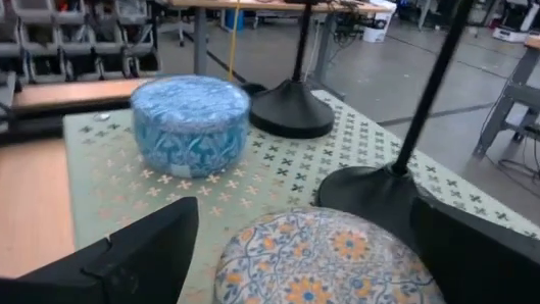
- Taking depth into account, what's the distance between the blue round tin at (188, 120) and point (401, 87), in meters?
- 3.57 m
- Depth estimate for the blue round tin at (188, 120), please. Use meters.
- 0.16 m
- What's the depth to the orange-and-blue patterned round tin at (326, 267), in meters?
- 0.09 m
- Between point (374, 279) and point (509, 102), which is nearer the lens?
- point (374, 279)
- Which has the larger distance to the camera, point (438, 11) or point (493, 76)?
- point (438, 11)
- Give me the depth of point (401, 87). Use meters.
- 3.38 m
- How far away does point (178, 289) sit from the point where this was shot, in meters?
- 0.09 m
